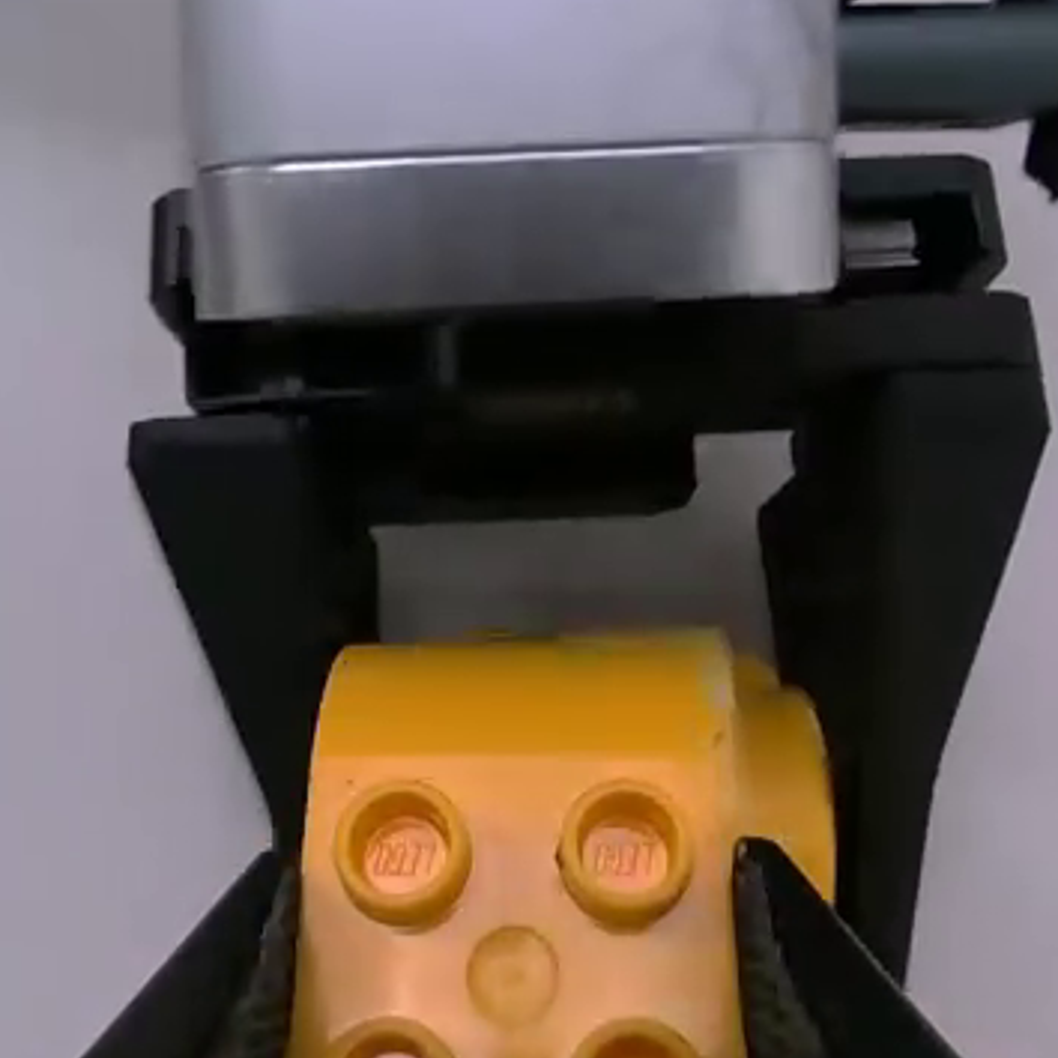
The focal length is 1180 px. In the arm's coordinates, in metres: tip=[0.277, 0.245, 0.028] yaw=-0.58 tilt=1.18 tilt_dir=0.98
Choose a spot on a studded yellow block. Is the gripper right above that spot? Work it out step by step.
Studded yellow block: at (518, 972)
Going straight down, the gripper lands at: (523, 912)
Gap right in the image ≈ 0.000 m
Gap up in the image ≈ -0.007 m
Image right, in the arm's axes = (cos(yaw), sin(yaw)) = (cos(-0.58), sin(-0.58)) = (0.836, -0.548)
Image up, in the arm's axes = (-sin(yaw), cos(yaw)) = (0.548, 0.836)
Move = gap right · image right + gap up · image up = 0.000 · (0.836, -0.548) + (-0.007) · (0.548, 0.836) = (-0.004, -0.006) m
Target = tip + move = (0.277, 0.245) + (-0.004, -0.006) = (0.273, 0.239) m
Length of the move = √((-0.004)² + (-0.006)²) = 0.007 m
Lined up (within 0.02 m)? 0.007 < 0.02, so yes
